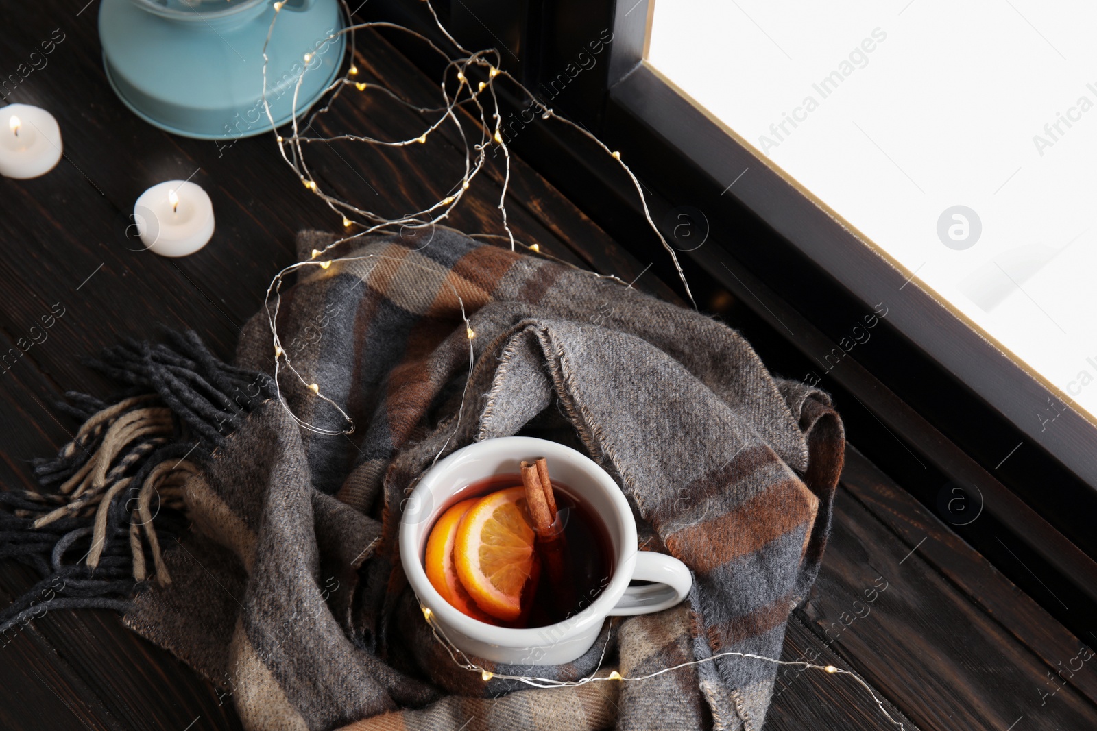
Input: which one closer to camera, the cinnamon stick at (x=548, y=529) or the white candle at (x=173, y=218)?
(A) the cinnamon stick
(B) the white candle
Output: A
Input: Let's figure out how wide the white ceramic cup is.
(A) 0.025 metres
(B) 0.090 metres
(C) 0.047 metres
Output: B
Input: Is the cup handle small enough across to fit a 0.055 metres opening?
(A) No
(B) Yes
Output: B
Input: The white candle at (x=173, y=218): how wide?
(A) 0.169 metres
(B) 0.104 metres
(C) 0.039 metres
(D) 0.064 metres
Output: C
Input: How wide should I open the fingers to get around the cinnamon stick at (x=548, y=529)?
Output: 0.011 metres
